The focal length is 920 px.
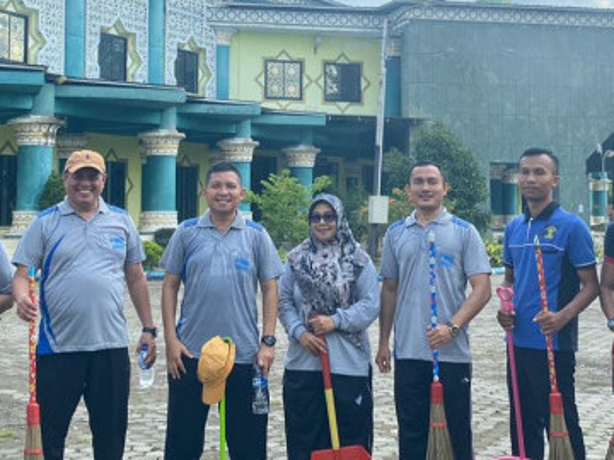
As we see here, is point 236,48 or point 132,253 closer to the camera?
point 132,253

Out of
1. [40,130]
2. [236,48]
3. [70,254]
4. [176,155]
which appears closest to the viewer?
[70,254]

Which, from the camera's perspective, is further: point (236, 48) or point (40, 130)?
point (236, 48)

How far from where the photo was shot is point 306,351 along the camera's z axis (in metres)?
4.83

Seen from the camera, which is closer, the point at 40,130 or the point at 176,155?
the point at 40,130

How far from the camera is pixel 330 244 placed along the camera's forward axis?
4.95 m

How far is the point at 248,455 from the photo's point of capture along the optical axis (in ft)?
15.6

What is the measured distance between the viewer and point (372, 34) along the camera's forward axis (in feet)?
99.9

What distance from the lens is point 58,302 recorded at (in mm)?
4532

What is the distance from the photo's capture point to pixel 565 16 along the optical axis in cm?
3157

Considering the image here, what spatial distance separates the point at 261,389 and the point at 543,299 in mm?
1476

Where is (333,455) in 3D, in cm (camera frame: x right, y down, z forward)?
(13, 114, 463)

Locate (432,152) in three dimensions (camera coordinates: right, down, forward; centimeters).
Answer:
(366, -227, 2746)

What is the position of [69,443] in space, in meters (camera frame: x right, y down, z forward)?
(-1.69, 1.52, 6.44)

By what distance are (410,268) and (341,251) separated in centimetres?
37

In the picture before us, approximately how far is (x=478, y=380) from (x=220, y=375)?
17.9 ft

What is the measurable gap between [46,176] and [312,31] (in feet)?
39.7

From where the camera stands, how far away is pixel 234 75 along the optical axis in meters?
29.3

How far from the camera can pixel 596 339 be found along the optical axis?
1283 centimetres

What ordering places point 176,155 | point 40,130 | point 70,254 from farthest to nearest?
point 176,155 → point 40,130 → point 70,254

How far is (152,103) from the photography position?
70.5 feet

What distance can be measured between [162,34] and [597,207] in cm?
1816

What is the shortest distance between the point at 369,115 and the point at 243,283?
26.2 metres
